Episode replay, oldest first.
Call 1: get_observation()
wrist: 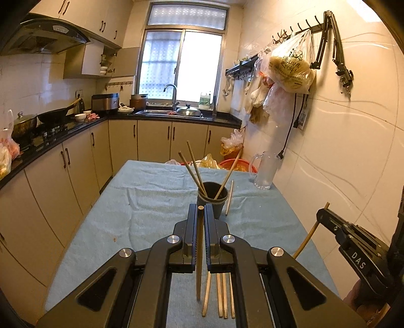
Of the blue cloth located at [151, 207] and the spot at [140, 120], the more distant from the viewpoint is the spot at [140, 120].
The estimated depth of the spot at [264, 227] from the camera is 434 mm.
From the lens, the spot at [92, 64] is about 1081 mm away.
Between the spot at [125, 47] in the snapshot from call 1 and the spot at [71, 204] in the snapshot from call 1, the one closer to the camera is the spot at [71, 204] in the snapshot from call 1.
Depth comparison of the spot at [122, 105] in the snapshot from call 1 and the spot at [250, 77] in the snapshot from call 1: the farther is the spot at [122, 105] in the snapshot from call 1.
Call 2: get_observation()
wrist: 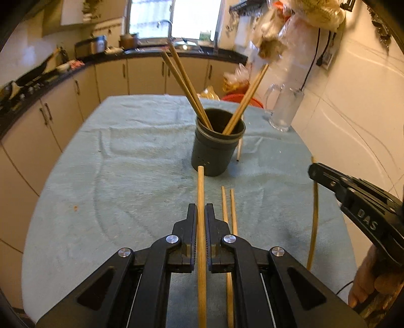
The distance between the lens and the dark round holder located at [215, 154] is 253 mm.
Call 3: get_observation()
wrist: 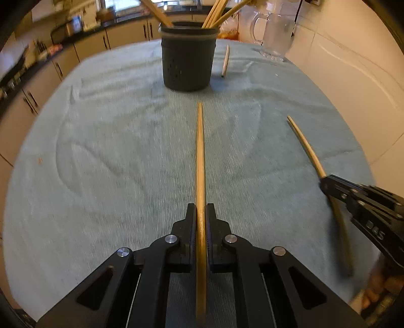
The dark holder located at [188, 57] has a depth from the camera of 157 mm.
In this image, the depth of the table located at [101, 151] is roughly 155 mm.
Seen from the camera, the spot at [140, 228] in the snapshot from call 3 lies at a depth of 121 mm.
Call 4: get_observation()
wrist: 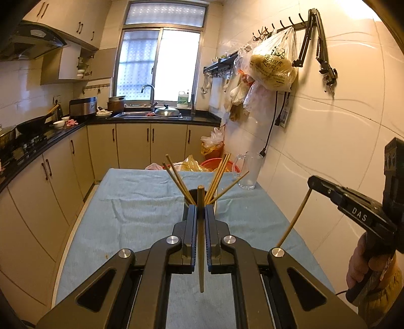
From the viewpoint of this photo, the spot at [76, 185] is 1105 mm away.
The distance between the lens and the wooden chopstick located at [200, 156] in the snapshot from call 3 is 152 mm.
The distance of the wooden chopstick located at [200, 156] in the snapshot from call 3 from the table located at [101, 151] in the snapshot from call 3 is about 117 mm.
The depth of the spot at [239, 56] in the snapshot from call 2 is 1239 mm.
